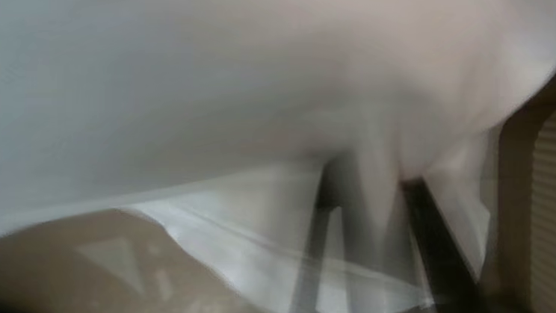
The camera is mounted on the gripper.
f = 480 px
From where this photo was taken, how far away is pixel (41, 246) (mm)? Around 572 millimetres
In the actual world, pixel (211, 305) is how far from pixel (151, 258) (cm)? Around 9.5 centimetres
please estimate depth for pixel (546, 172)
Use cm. Around 43.1 centimetres
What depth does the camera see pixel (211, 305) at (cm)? Around 59.8 centimetres
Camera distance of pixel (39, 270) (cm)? Around 58.6 centimetres
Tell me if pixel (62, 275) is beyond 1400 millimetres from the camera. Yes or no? No
